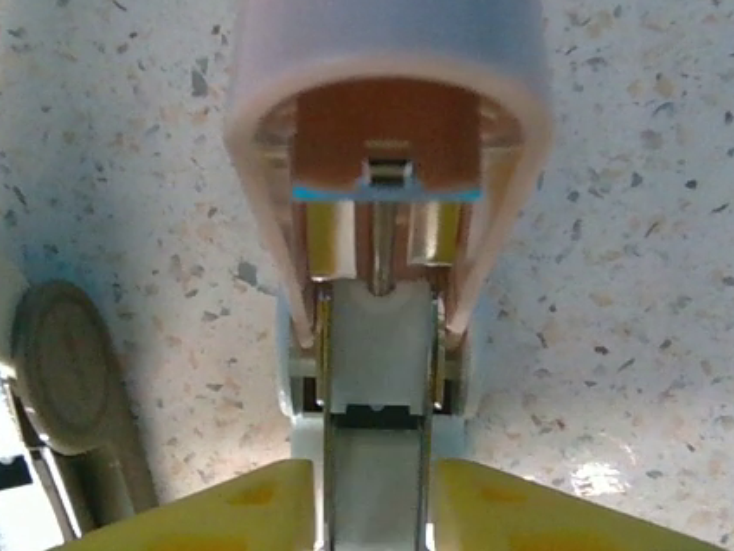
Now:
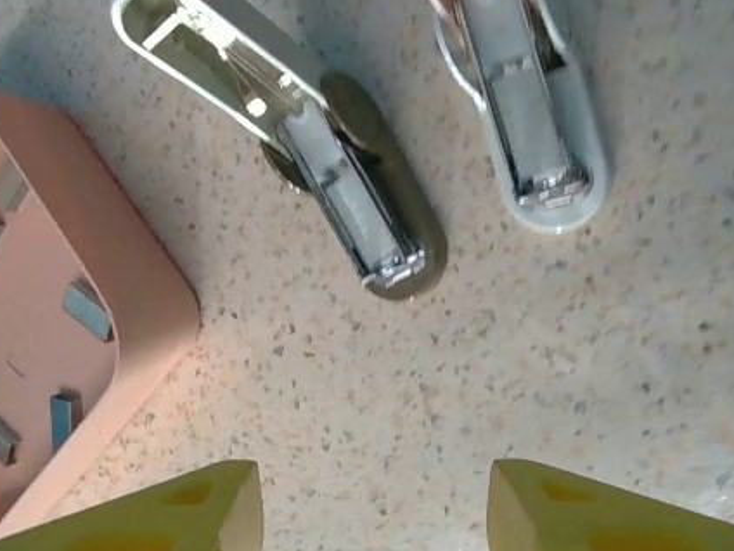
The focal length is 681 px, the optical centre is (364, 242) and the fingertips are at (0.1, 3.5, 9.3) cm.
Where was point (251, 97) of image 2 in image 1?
out of view
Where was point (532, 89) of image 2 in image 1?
[404, 465]
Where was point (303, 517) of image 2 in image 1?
out of view
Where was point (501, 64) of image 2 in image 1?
[365, 409]
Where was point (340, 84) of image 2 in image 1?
[52, 320]
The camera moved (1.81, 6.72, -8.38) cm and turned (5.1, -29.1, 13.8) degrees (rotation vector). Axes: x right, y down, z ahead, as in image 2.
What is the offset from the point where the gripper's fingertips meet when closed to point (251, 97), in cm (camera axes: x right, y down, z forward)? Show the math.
In image 1: out of view, so can't triangulate
Depth by eye ≈ 18.2 cm
Right of the camera = (x − centre x) × depth / focal length = (251 − 364) × 18.2 / 681 = -3.0 cm
Down from the camera = (y − centre y) × depth / focal length = (97 − 242) × 18.2 / 681 = -3.9 cm
From the fingertips = (right, down, depth) − fingertips = (-3.0, -3.9, 18.2) − (0.1, 3.5, 9.3) = (-3.1, -7.4, 8.9) cm
Between the fingers? no
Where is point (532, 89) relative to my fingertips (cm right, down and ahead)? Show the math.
In image 1: (404, 465)
Lens distortion: small
Without the rotation = (404, 465) rotated by (-5.1, 29.1, -13.8) degrees = (885, 522)
Disparity in y = 522 − 89 = 433 px
Pixels from centre = 522 − 242 = 280 px
Depth = (focal length × move down − pixels from centre × move ahead) / disparity = (681 × 6.72 − 280 × (-8.38)) / 433 = (4576.32 − (-2346.4)) / 433 = 6922.72 / 433 = 16.0 cm
Right of the camera = (x − centre x) × depth / focal length = (532 − 364) × 16.0 / 681 = 3.9 cm
Down from the camera = (y − centre y) × depth / focal length = (89 − 242) × 16.0 / 681 = -3.6 cm
From the fingertips = (right, down, depth) − fingertips = (3.9, -3.6, 16.0) − (0.1, 3.5, 9.3) = (3.8, -7.1, 6.7) cm
Between the fingers? no
